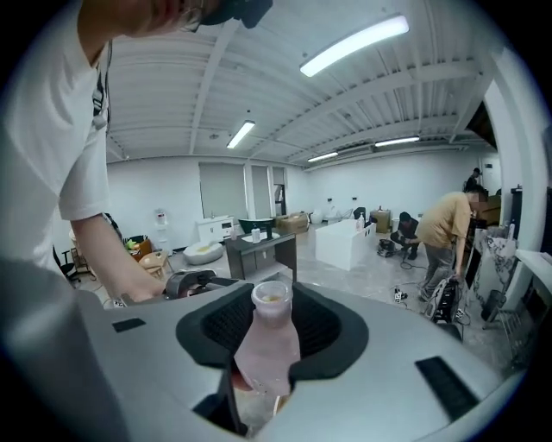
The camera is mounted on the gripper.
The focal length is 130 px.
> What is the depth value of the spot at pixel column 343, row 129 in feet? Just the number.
9.3
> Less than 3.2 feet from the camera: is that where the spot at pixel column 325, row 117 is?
No
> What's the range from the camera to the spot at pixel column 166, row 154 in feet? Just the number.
9.0
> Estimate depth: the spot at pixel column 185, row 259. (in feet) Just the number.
8.5
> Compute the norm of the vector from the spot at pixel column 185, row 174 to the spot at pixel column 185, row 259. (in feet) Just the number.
8.0
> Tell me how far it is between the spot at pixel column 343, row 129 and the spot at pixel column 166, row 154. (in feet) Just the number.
15.9
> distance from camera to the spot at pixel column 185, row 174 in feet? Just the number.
10.9
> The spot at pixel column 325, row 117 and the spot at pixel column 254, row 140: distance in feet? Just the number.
6.6
